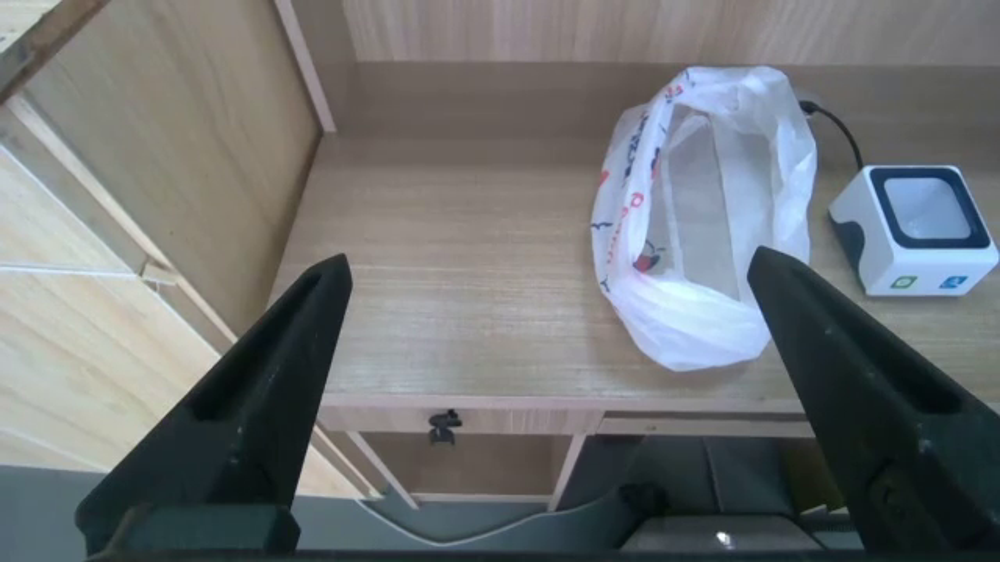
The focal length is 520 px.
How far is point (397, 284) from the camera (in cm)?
49.3
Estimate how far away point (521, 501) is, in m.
1.035
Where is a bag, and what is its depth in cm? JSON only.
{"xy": [703, 203], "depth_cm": 54.7}
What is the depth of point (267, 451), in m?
0.086
